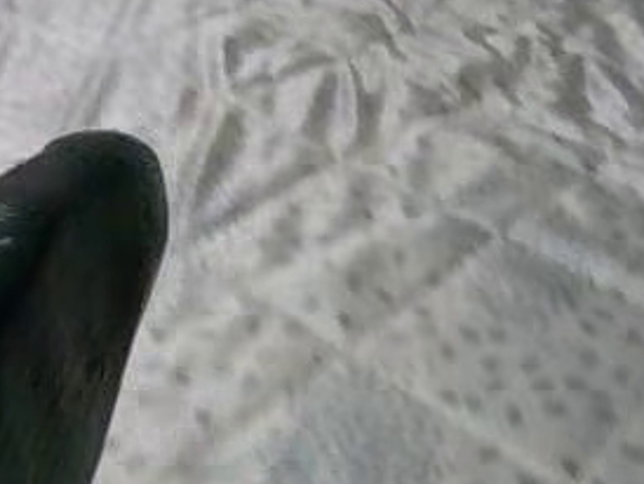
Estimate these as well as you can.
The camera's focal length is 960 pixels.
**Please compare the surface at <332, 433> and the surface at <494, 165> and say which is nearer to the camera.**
The surface at <332, 433>.

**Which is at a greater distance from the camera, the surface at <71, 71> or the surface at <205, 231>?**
The surface at <71, 71>.

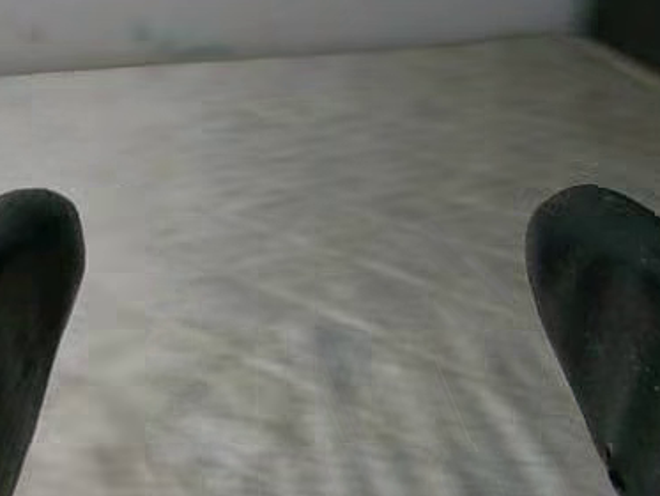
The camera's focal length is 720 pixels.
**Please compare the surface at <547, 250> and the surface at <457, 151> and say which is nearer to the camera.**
The surface at <547, 250>.

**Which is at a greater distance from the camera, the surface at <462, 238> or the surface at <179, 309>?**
The surface at <462, 238>.

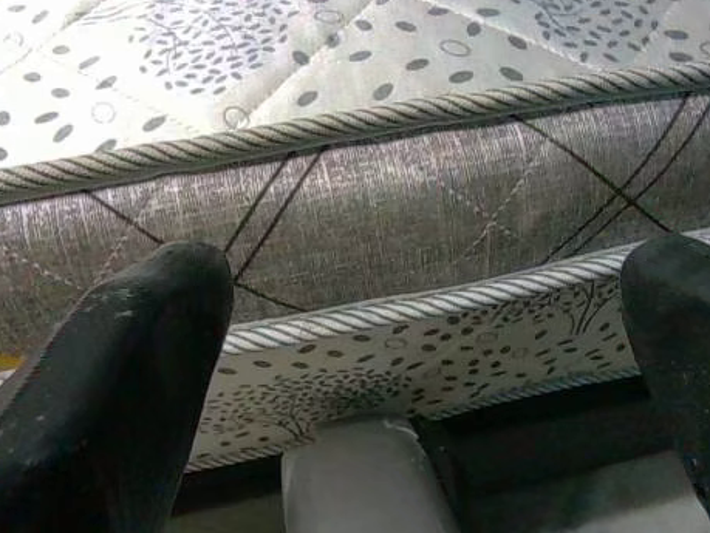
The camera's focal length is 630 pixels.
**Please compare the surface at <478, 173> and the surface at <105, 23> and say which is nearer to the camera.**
The surface at <478, 173>.

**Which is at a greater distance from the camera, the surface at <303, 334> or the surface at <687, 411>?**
The surface at <303, 334>.

